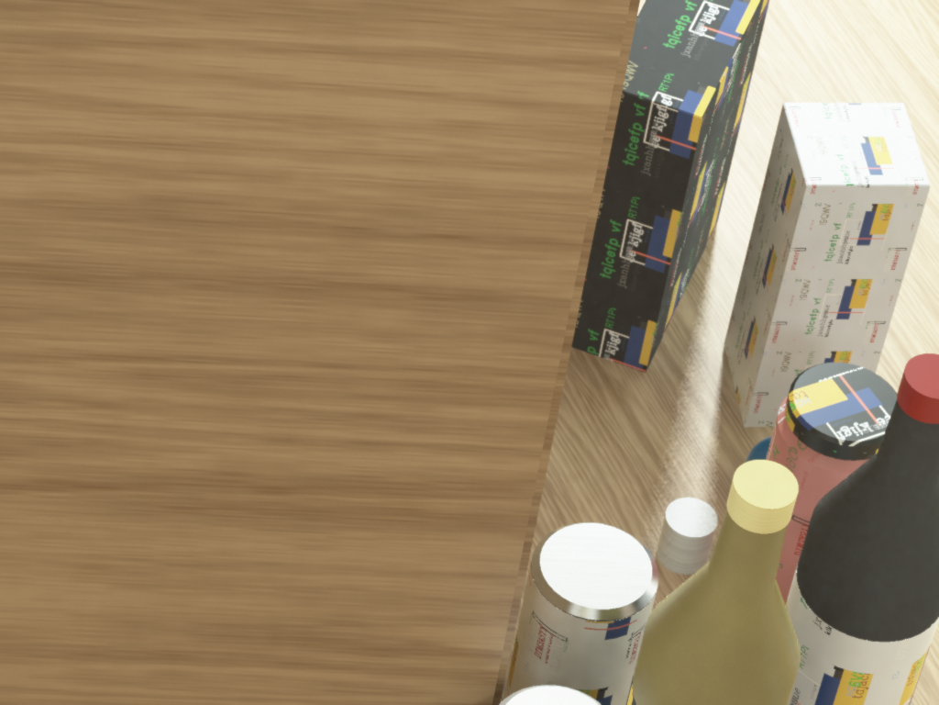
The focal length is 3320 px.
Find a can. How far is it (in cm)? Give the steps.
Position in the image: (584, 612)
Edge pixels: (571, 688), (604, 524)
Span in the image = sqrt((604 - 571)^2 + (688 - 524)^2) = 167 px
Real span ≈ 8.6 cm
Depth = focal length * real span / span in the image = 3320 * 8.6 / 167 = 171.0 cm
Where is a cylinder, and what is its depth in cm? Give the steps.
Position in the image: (687, 535)
Edge pixels: (677, 573), (696, 498)
Span in the image = sqrt((696 - 677)^2 + (573 - 498)^2) = 77 px
Real span ≈ 4.3 cm
Depth = focal length * real span / span in the image = 3320 * 4.3 / 77 = 185.4 cm
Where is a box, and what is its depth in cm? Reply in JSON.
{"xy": [824, 248], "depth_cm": 185.2}
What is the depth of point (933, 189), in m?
2.122
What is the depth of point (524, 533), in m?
1.564
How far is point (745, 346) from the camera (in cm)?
194.7
